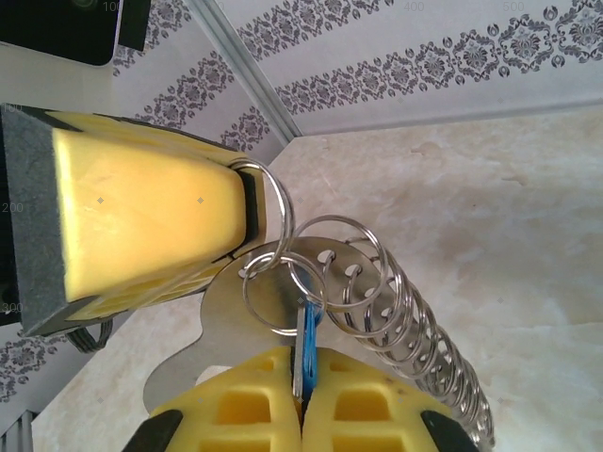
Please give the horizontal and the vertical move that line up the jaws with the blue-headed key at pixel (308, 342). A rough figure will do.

You point straight at the blue-headed key at pixel (308, 342) after moving 1mm to the right and 15mm up.

